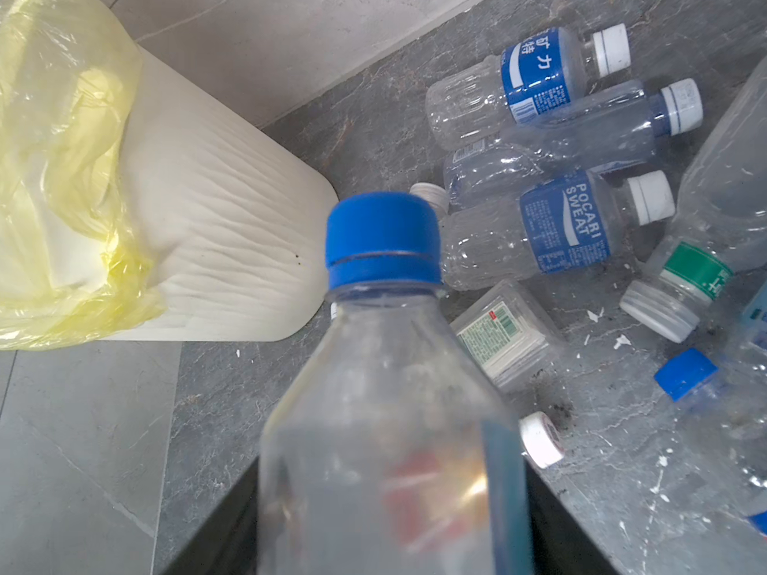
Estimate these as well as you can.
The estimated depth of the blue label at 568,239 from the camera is 26.2 centimeters.
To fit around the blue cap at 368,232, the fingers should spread 2.4 centimeters.
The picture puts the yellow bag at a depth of 23.5 centimeters.
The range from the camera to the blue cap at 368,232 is 8.0 centimeters.
